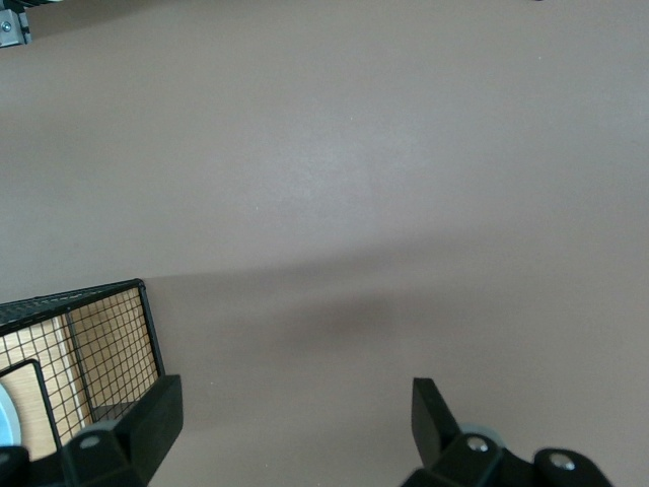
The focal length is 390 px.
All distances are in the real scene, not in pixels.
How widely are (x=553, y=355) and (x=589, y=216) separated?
7.30 inches

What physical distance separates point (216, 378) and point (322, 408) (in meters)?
0.149

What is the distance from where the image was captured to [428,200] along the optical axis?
49.7 centimetres

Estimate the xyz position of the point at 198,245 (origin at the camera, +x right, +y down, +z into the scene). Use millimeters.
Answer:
(-168, 0, 512)

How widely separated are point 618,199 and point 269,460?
1.874ft

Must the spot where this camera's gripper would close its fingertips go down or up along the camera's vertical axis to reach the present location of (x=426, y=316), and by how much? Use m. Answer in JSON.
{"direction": "down", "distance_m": 0.033}

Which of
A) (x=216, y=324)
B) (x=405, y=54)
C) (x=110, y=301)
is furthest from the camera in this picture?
(x=216, y=324)

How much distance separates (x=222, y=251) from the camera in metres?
0.512

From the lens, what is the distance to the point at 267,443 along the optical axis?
0.535 metres

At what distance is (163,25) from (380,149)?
313 mm

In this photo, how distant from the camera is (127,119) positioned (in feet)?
1.640

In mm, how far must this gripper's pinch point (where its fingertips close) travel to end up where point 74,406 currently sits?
321

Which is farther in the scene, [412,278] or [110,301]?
[412,278]

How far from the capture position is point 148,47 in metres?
0.491

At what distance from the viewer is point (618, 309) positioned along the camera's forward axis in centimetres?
50.2

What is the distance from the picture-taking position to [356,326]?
515 mm

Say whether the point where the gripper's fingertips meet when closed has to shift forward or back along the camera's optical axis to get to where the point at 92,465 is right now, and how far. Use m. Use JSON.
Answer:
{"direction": "back", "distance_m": 0.066}

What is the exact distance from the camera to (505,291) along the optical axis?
1.655ft

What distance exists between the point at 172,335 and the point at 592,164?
0.585 meters

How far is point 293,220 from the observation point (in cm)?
50.5

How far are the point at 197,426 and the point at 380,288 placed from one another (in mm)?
316

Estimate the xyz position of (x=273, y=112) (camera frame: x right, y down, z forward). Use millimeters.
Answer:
(-68, -167, 493)

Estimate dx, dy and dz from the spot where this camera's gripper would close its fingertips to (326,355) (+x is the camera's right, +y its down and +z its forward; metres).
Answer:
(0.009, 0.087, 0.357)

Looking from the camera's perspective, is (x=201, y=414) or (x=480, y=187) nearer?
(x=480, y=187)

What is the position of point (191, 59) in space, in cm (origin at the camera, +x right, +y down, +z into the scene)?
(-17.1, -23.4, 49.0)

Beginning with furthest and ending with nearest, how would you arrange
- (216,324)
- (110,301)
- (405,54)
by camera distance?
(216,324)
(405,54)
(110,301)
